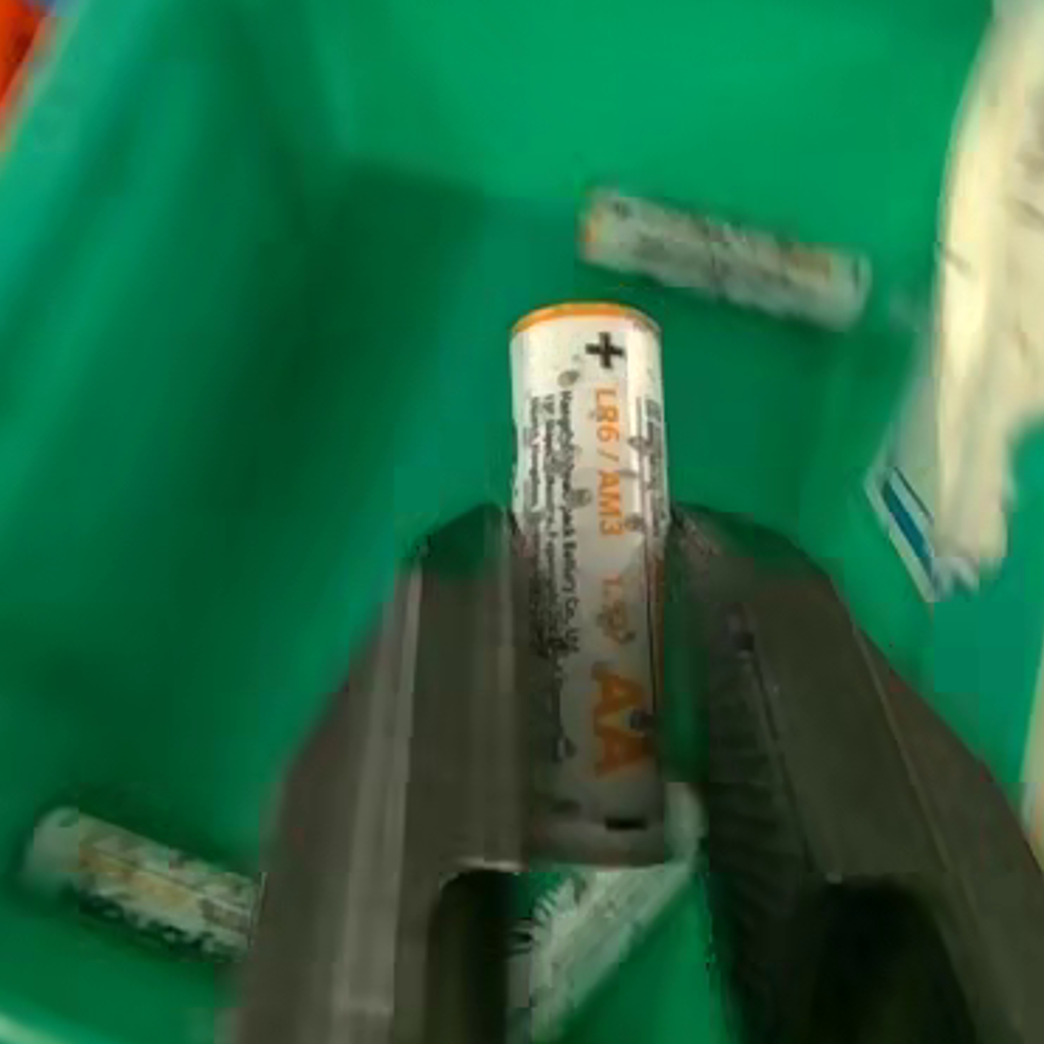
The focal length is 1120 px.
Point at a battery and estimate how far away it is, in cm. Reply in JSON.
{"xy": [589, 581], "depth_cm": 9.1}
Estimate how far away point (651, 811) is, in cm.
8.4
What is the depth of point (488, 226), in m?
0.21
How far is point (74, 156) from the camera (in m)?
0.13
